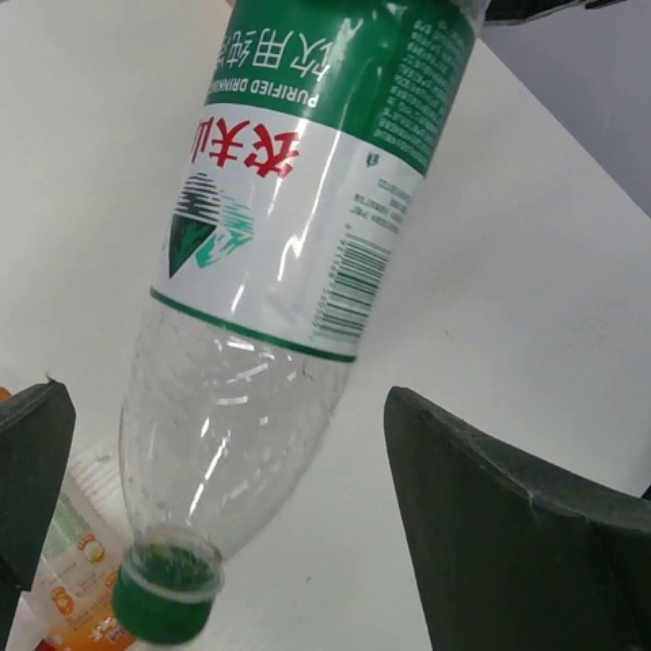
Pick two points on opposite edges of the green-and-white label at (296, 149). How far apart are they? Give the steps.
True size ≈ 5.8 cm
Endpoints: (202, 116), (414, 191)
Size in pixels = √((414 − 202)² + (191 − 116)²) = 225 px
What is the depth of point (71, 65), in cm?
52.6
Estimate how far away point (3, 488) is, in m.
0.11
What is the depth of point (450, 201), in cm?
57.0
